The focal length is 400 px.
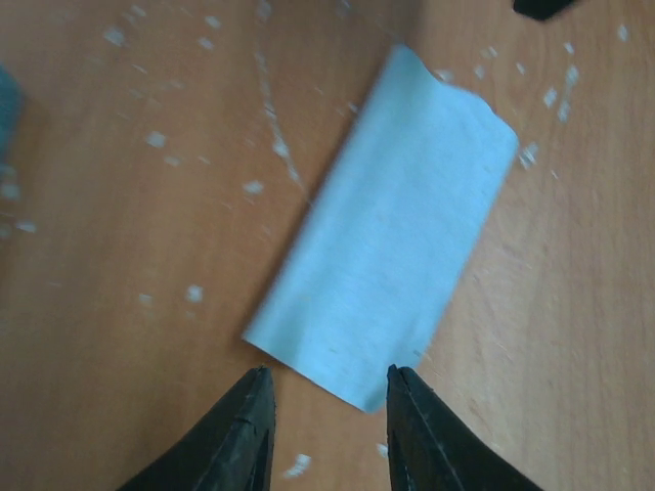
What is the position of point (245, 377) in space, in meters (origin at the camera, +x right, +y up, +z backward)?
(-0.017, -0.028, -0.085)

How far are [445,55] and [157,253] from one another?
0.517 feet

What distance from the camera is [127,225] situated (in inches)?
6.16

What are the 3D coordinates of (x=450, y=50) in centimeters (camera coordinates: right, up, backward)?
(6.0, 9.4, -19.0)

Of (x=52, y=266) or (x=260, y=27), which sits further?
(x=260, y=27)

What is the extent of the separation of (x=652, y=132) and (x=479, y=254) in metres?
0.110

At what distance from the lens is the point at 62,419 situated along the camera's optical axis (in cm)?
13.8

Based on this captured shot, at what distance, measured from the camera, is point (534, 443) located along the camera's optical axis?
0.148 metres

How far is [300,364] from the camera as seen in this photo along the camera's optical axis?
0.481 feet

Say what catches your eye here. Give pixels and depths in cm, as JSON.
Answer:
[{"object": "folded pale blue cloth", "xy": [389, 215], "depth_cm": 16.6}]

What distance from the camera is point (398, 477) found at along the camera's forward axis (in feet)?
0.283

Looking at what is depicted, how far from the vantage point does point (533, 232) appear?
17.0cm

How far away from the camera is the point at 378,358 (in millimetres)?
151

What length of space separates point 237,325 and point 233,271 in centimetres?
2.1

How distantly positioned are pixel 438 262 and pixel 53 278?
0.149m

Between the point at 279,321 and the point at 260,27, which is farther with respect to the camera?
the point at 260,27

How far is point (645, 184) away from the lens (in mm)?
180
